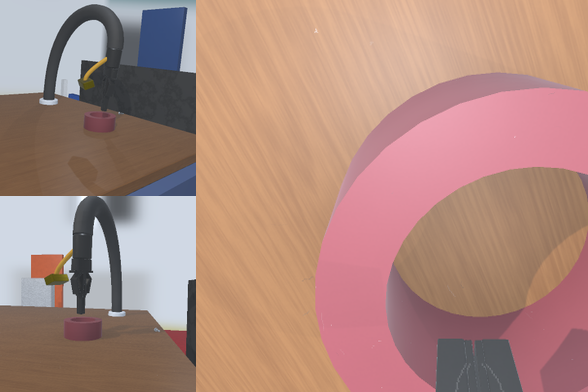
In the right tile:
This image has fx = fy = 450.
**Which way is the roll of tape, left or right of the gripper jaws? Return JSON.**
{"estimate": "right"}

**Find the depth of the roll of tape. Report lengths in cm. Return JSON.**
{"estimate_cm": 15.5}

